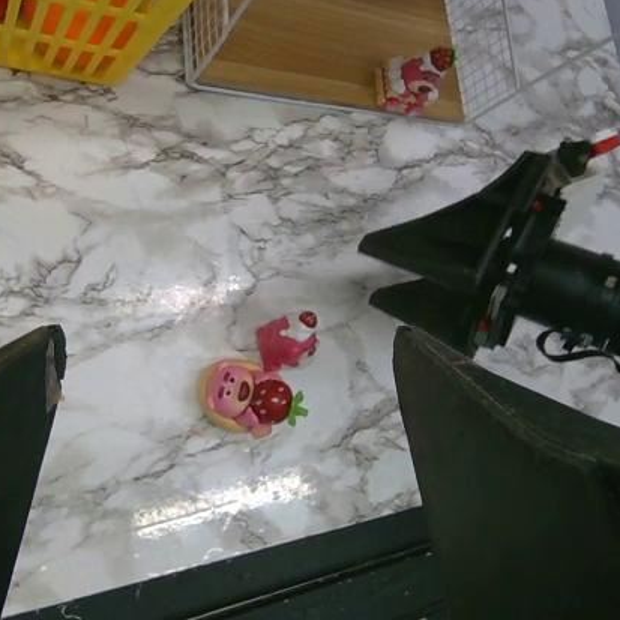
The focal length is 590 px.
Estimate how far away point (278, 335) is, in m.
0.428
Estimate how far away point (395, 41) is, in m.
0.581
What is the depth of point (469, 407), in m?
0.099
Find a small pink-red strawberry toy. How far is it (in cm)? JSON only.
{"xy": [285, 341], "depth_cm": 42.2}
